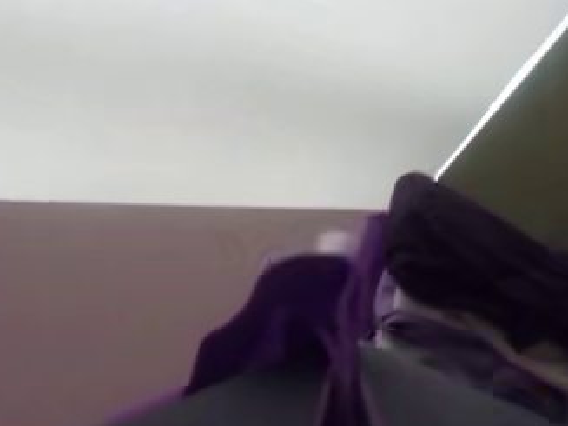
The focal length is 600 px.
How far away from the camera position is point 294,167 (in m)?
0.90

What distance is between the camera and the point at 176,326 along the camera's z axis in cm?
50.6

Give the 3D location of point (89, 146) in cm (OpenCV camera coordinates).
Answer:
(-22.6, -7.5, 66.6)

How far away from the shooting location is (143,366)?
1.494 ft

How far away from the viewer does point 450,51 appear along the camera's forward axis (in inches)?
34.45

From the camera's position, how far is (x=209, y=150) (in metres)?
0.78

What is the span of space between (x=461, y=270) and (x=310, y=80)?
372mm

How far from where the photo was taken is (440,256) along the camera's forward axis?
1.681 feet

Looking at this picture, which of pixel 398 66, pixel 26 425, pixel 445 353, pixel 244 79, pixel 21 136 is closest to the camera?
pixel 26 425

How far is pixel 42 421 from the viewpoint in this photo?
0.37m

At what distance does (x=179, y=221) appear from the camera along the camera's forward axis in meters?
0.61

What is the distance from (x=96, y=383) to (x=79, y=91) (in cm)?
32.3

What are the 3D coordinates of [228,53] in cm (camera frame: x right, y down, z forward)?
(-6.6, -18.3, 67.2)

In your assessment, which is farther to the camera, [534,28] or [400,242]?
[534,28]

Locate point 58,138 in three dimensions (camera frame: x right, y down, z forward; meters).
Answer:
(-0.253, -0.081, 0.633)

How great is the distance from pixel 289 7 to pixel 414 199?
0.28 meters

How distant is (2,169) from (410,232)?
1.448ft

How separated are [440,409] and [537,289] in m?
0.52

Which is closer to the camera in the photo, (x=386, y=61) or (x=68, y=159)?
(x=68, y=159)

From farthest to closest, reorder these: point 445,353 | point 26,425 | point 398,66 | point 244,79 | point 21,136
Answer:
point 398,66, point 244,79, point 21,136, point 445,353, point 26,425

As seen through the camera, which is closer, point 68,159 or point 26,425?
point 26,425

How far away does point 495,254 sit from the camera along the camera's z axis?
1.768 feet

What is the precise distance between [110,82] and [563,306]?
0.52 m
